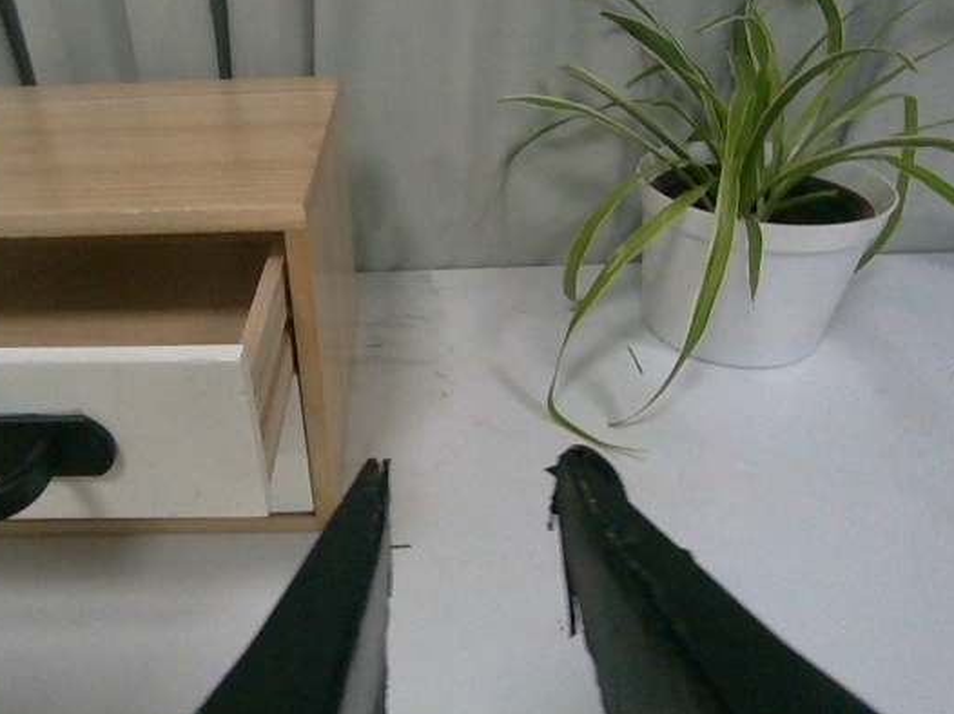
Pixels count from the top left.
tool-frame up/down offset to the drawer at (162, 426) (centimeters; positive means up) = -9.9
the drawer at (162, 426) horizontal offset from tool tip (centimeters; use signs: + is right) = -8.8
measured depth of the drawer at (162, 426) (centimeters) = 26.2
